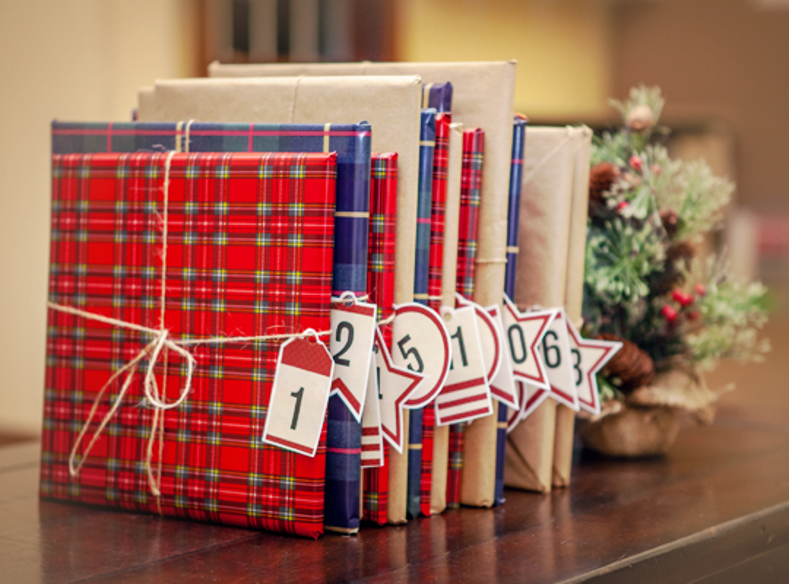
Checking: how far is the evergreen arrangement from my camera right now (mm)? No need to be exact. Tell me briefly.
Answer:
1203 mm, roughly.
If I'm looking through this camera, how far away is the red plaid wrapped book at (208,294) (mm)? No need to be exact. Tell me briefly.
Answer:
About 981 mm from the camera.
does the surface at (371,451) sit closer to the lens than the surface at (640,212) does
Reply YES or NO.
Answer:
YES
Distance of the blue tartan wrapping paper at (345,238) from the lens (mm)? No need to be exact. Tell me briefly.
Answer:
Depth: 949 mm.
